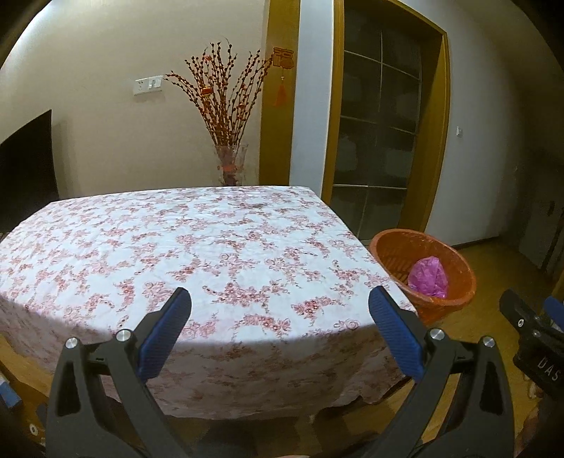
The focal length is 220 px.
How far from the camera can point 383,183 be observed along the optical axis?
163.0 centimetres

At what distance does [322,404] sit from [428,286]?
401 mm

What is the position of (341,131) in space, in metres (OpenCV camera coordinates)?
(0.427, -0.696, 1.367)

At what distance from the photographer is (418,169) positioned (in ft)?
4.969

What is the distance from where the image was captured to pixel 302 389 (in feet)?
1.014

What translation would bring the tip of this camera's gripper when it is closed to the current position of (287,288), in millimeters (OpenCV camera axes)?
(10, 48, 171)

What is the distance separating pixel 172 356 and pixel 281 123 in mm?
1051

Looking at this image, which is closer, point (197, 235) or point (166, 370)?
point (166, 370)

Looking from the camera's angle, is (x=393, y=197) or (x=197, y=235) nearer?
(x=197, y=235)

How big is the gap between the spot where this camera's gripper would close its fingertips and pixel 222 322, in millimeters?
148

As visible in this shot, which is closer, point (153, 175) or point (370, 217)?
point (153, 175)

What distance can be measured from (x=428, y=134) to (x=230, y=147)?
5.188 ft

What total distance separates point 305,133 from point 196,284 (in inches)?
38.97

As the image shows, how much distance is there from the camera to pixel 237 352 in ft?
0.718

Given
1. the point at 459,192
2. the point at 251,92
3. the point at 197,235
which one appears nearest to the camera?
the point at 197,235

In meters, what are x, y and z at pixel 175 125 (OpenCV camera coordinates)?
(-0.528, -0.524, 0.905)

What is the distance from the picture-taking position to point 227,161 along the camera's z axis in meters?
0.745

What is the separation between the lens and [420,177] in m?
1.497

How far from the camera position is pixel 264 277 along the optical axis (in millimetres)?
321

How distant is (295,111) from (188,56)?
0.645 meters

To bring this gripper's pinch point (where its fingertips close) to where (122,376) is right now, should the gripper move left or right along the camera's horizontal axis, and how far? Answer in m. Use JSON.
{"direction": "left", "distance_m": 0.050}

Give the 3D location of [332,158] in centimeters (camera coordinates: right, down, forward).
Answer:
(28.7, -40.0, 113.4)

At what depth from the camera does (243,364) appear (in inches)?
9.19

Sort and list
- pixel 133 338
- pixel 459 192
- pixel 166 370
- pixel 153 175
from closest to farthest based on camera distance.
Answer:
pixel 133 338 → pixel 166 370 → pixel 153 175 → pixel 459 192

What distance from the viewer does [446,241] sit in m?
1.758

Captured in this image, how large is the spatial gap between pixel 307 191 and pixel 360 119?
102.7cm

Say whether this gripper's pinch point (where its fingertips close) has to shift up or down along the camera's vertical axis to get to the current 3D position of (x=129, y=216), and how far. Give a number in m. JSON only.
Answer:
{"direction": "up", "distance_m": 0.070}
